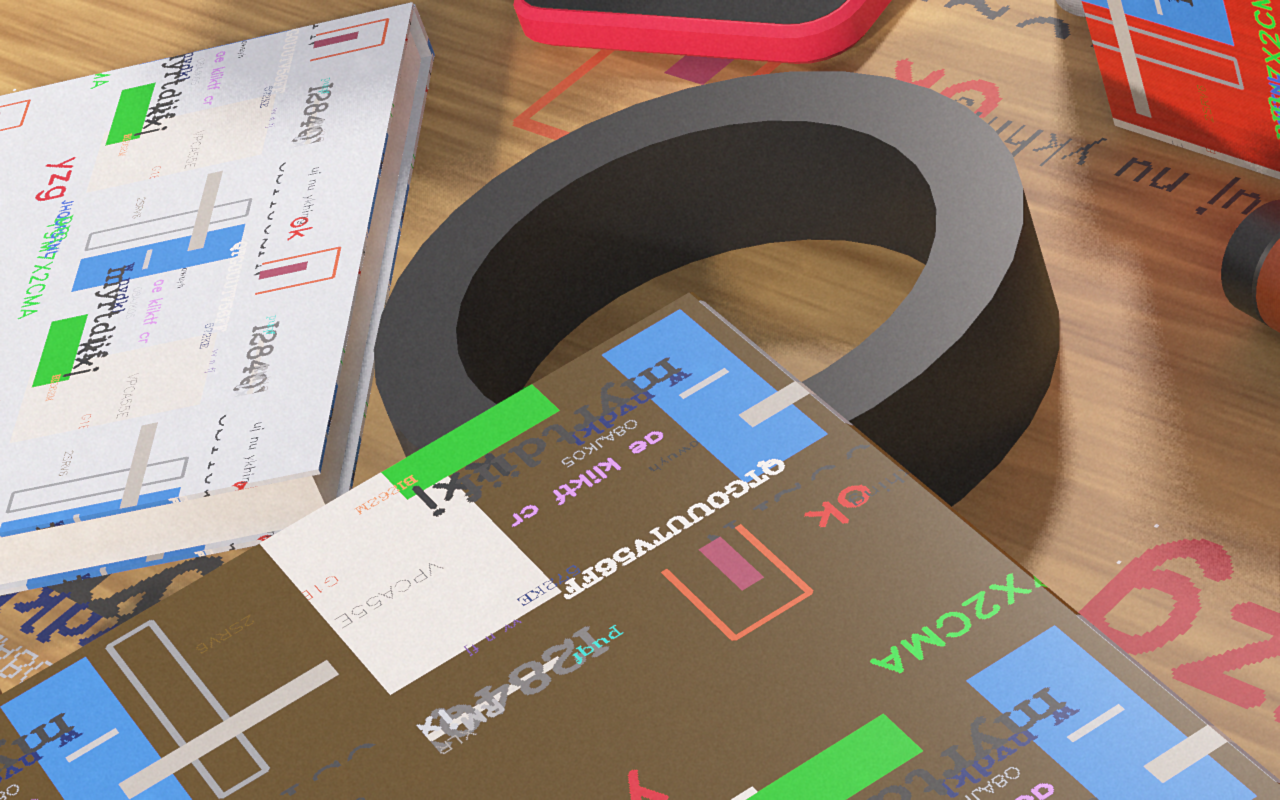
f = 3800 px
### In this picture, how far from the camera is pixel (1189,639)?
51.6 cm.

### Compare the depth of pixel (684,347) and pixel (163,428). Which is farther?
Pixel (163,428).

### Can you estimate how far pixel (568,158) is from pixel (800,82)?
3.9 cm.

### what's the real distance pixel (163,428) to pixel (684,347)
13.4 cm.

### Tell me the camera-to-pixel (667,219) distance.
61.5 cm.

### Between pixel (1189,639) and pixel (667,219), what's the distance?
13.7 cm.

